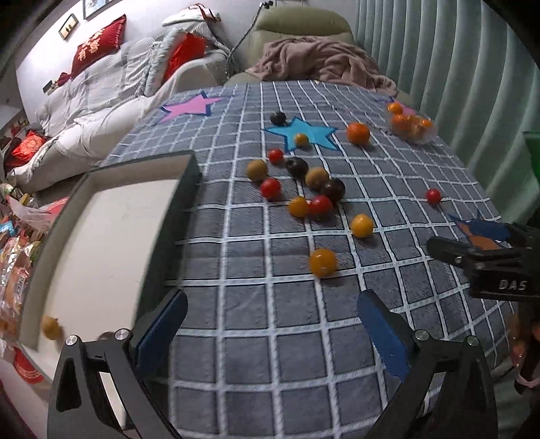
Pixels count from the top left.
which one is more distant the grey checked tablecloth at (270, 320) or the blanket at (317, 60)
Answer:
The blanket, it's more distant.
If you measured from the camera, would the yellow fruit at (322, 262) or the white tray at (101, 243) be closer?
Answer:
That's the yellow fruit.
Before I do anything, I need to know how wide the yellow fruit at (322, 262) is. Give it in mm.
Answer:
Probably around 23 mm.
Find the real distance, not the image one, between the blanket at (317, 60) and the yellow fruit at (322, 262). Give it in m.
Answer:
Around 1.039 m, point to point.
